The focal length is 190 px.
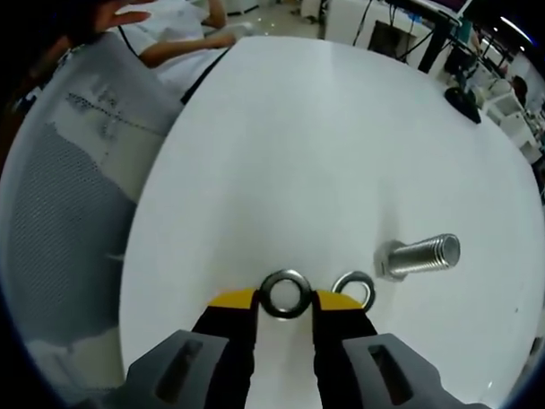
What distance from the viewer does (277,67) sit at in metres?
0.211

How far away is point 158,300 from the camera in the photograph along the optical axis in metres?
0.118

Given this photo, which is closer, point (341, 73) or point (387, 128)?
point (387, 128)

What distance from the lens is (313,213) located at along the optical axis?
0.137 m

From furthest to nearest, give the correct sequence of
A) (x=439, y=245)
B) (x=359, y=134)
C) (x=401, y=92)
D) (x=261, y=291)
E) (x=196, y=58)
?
(x=196, y=58) → (x=401, y=92) → (x=359, y=134) → (x=261, y=291) → (x=439, y=245)

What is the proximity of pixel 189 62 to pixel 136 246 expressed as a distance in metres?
0.650

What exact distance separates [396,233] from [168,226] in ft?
0.606

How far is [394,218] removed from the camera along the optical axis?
0.132 metres

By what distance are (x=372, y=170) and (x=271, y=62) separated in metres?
0.209

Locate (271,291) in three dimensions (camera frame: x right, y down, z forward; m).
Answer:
(-0.001, 0.058, 0.119)

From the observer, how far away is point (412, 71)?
0.744 feet

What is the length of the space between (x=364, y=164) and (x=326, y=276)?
10.0cm

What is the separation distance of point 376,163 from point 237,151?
124 mm

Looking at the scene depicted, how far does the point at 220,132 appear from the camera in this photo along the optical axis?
0.558ft

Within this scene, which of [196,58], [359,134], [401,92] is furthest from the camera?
[196,58]

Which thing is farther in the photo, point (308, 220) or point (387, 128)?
point (387, 128)

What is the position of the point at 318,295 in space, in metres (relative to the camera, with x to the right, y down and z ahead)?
(0.025, 0.049, 0.092)

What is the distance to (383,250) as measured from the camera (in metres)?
0.123

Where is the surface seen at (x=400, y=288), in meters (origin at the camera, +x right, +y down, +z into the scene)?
(0.098, 0.065, 0.112)

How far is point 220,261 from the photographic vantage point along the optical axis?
0.128 metres

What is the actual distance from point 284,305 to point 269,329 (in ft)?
0.069

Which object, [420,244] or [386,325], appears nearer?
[420,244]

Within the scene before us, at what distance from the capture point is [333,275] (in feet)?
0.394
